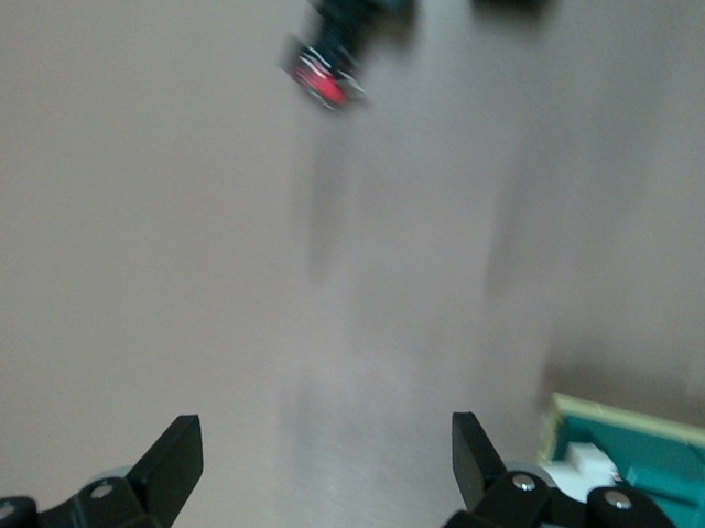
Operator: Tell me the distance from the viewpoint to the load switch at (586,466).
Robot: around 17.2 centimeters
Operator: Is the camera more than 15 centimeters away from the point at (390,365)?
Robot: yes
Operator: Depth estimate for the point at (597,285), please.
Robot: around 19.8 centimeters
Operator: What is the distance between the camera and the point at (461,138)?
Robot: around 19.9 centimeters
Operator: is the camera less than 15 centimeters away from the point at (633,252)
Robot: no
